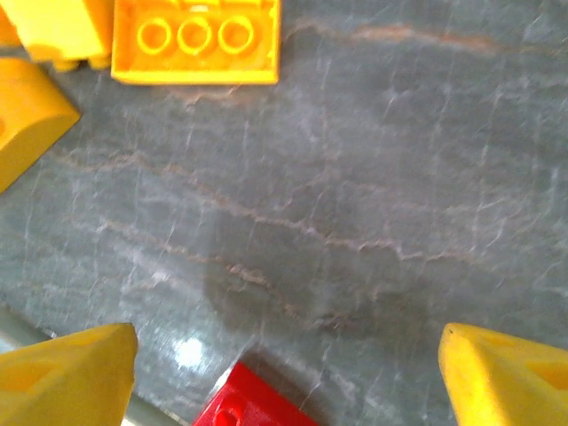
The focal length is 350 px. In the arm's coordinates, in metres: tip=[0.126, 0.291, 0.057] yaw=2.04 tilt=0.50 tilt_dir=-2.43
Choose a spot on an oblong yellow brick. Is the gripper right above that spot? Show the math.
Oblong yellow brick: pixel (197, 40)
Going straight down, the gripper lands at: (302, 301)
Offset right in the picture ≈ -0.040 m
Offset up in the picture ≈ 0.101 m
Picture right, in the arm's axes = (cos(yaw), sin(yaw)) = (cos(2.04), sin(2.04)) = (-0.452, 0.892)
Picture up, in the arm's axes = (-sin(yaw), cos(yaw)) = (-0.892, -0.452)
Move = offset right × picture right + offset up × picture up = -0.040 × (-0.452, 0.892) + 0.101 × (-0.892, -0.452) = (-0.072, -0.081) m
Target = tip + move = (0.126, 0.291) + (-0.072, -0.081) = (0.054, 0.210) m
Distance to move = √((-0.072)² + (-0.081)²) = 0.108 m
Lined up (within 0.02 m)? 0.108 ≥ 0.02, so no
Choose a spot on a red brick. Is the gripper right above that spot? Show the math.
Red brick: pixel (253, 406)
Going straight down, the gripper lands at: (302, 301)
Offset right in the picture ≈ -0.016 m
Offset up in the picture ≈ -0.033 m
Picture right, in the arm's axes = (cos(yaw), sin(yaw)) = (cos(2.04), sin(2.04)) = (-0.452, 0.892)
Picture up, in the arm's axes = (-sin(yaw), cos(yaw)) = (-0.892, -0.452)
Move = offset right × picture right + offset up × picture up = -0.016 × (-0.452, 0.892) + (-0.033) × (-0.892, -0.452) = (0.037, 0.001) m
Target = tip + move = (0.126, 0.291) + (0.037, 0.001) = (0.163, 0.292) m
Distance to move = √(0.037² + 0.001²) = 0.037 m
Lined up (within 0.02 m)? 0.037 ≥ 0.02, so no
